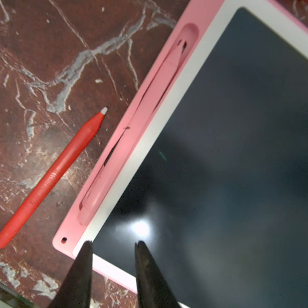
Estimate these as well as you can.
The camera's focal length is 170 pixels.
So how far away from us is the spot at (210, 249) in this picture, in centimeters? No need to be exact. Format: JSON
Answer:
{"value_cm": 14}
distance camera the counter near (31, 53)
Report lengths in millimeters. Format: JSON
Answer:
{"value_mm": 86}
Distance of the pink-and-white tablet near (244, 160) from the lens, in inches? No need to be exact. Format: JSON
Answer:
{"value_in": 5}
